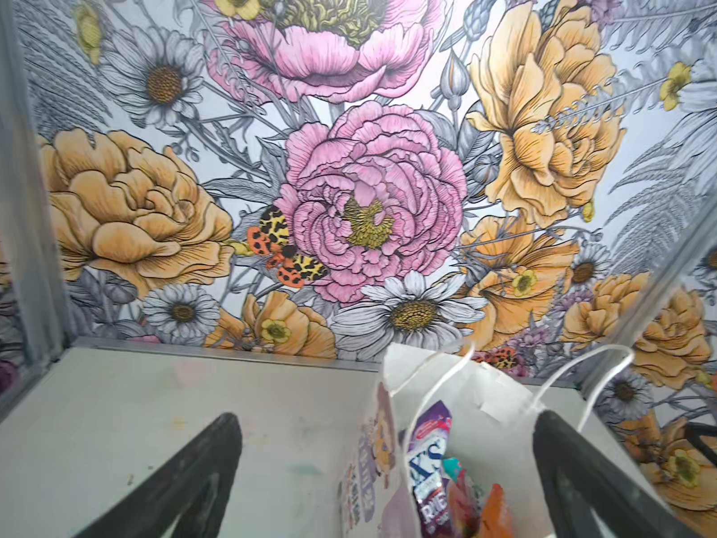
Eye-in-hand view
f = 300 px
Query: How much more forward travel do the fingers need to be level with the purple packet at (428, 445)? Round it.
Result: 12 centimetres
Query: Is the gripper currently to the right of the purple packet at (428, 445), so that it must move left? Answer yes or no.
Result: no
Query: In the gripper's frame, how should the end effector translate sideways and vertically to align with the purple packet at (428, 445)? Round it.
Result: 4 centimetres right, then 19 centimetres down
